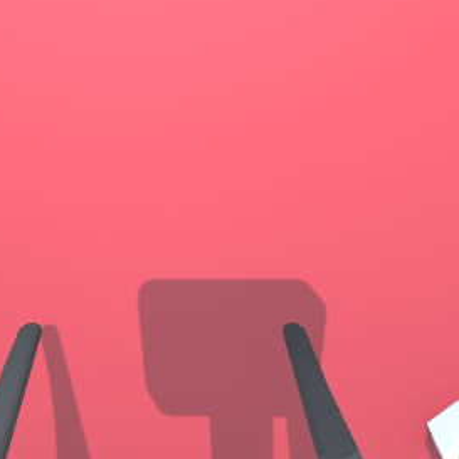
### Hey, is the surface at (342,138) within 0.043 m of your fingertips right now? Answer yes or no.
No

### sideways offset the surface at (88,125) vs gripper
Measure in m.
Maybe 0.014 m left.

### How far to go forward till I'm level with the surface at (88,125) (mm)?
Looks like 11 mm.

